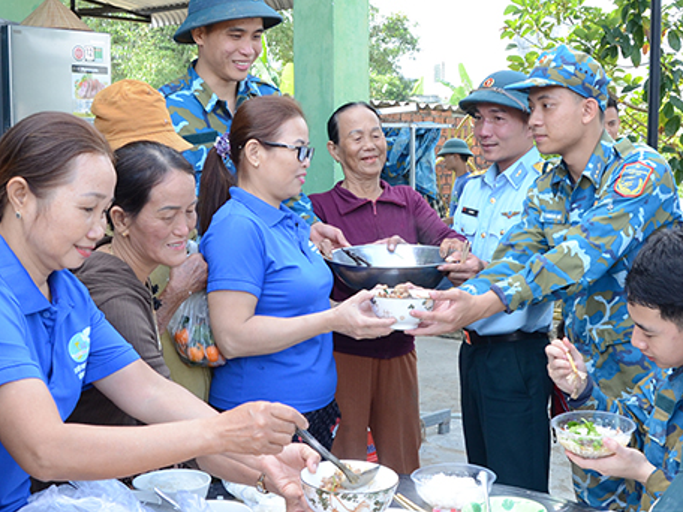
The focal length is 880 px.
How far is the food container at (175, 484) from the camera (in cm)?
229.7
